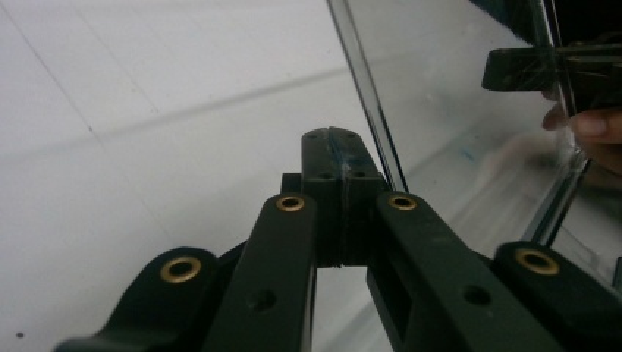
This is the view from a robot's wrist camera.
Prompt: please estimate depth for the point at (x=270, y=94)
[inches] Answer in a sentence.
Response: Along the camera's viewing axis, the point at (x=270, y=94) is 7.9 in out.

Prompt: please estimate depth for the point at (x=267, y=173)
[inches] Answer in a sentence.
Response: Along the camera's viewing axis, the point at (x=267, y=173) is 6.4 in out.

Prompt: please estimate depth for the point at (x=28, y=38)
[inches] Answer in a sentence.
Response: Along the camera's viewing axis, the point at (x=28, y=38) is 6.4 in out.

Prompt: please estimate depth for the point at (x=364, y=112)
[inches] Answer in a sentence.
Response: Along the camera's viewing axis, the point at (x=364, y=112) is 8.8 in out.

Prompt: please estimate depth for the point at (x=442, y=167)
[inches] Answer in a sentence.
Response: Along the camera's viewing axis, the point at (x=442, y=167) is 8.5 in out.

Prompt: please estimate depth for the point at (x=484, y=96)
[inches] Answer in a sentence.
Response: Along the camera's viewing axis, the point at (x=484, y=96) is 12.2 in out.

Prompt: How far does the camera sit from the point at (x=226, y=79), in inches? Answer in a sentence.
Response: From the viewpoint of this photo, the point at (x=226, y=79) is 7.6 in away.

